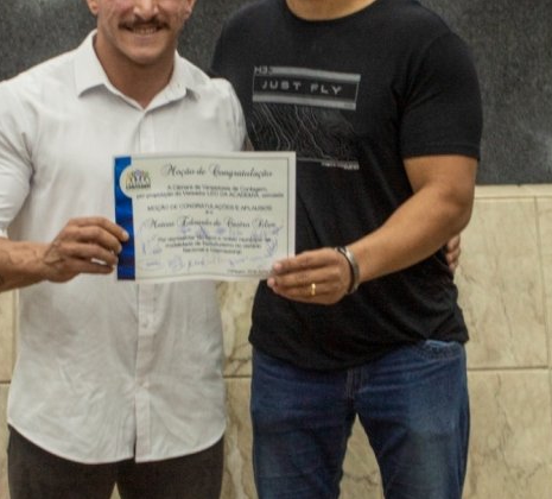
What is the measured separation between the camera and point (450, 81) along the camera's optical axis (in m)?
1.97

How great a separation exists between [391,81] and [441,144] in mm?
136

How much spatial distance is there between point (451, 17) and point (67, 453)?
1528 millimetres

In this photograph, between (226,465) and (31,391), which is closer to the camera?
(31,391)

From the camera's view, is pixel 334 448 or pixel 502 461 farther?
pixel 502 461

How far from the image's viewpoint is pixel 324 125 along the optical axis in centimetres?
198

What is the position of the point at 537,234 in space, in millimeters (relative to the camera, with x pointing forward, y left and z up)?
(2785, -620, 35)

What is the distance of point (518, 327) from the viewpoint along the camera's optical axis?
2.77 metres

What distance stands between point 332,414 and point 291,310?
0.19 metres

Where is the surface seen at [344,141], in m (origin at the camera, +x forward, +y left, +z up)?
(1.98, -0.12, 0.18)

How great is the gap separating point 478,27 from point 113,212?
1.31m

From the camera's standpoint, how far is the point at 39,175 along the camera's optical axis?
76.2 inches

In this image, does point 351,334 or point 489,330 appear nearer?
point 351,334

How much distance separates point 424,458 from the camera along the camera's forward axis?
202cm

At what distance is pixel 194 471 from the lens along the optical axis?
2.01 meters

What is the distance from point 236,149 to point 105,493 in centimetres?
64

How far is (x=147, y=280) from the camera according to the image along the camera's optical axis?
5.88ft

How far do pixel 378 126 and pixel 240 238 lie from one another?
0.33 m

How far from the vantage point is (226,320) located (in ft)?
9.00

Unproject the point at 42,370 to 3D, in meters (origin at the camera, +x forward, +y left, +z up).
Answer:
(1.96, 0.39, -0.20)

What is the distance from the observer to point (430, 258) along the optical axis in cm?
206
